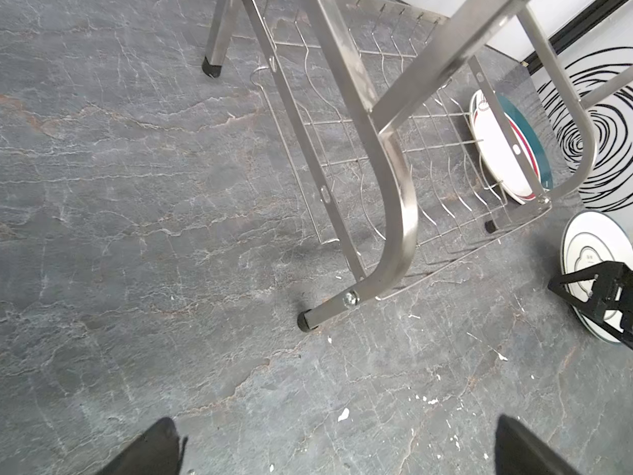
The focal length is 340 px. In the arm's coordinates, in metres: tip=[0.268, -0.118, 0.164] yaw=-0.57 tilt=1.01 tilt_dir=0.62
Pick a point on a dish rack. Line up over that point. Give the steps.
Dish rack: pixel (408, 194)
Where the gripper would land: (207, 421)
Error right in the image: about 0.047 m
Error up in the image: about 0.093 m
Image right, in the arm's axes = (cos(yaw), sin(yaw)) = (cos(-0.57), sin(-0.57)) = (0.842, -0.540)
Image up, in the arm's axes = (-sin(yaw), cos(yaw)) = (0.540, 0.842)
Move = error right * image right + error up * image up = 0.047 * (0.842, -0.540) + 0.093 * (0.540, 0.842) = (0.090, 0.053) m
Target = tip + move = (0.268, -0.118) + (0.090, 0.053) = (0.358, -0.065) m
Distance to move = sqrt(0.090^2 + 0.053^2) = 0.104 m
Lined up before moving (within 0.02 m)? 0.104 >= 0.02, so no
